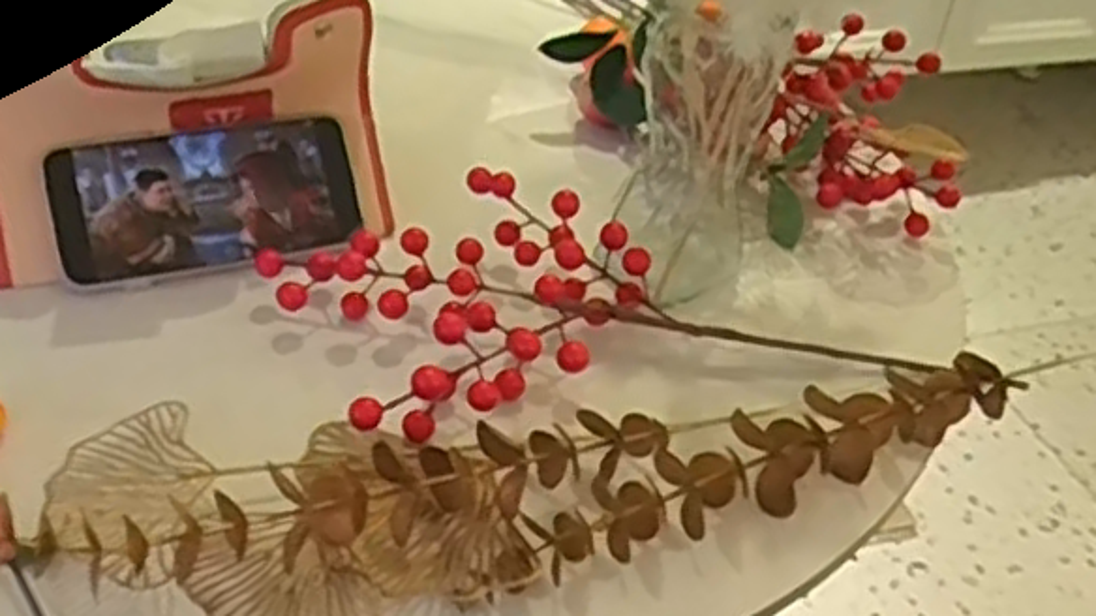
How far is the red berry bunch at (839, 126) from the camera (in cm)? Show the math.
Opposite edges: (936, 54), (776, 241)
Real span across the line of sight ≈ 15.3 cm
Apparent span = √((936 − 776)² + (241 − 54)²) = 246 px
Focal length ≈ 1150 px
Depth = focal length × real span / apparent span = 1150 × 15.3 / 246 = 71.5 cm
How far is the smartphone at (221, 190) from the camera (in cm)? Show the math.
Opposite edges: (51, 221), (353, 178)
Real span across the line of sight ≈ 15.5 cm
Apparent span = √((353 − 51)² + (221 − 178)²) = 305 px
Depth = focal length × real span / apparent span = 1150 × 15.5 / 305 = 58.4 cm
